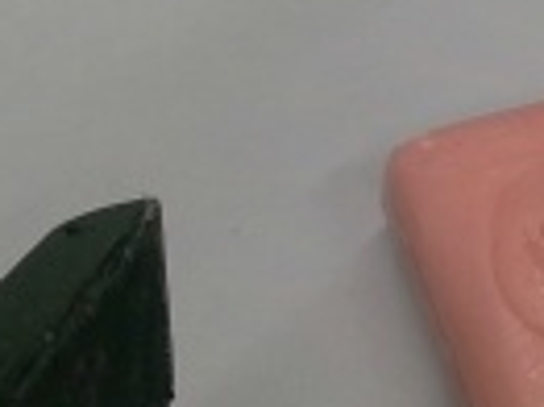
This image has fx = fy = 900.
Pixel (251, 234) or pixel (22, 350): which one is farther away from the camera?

pixel (251, 234)

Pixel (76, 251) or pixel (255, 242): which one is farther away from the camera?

pixel (255, 242)

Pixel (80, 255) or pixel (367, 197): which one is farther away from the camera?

pixel (367, 197)

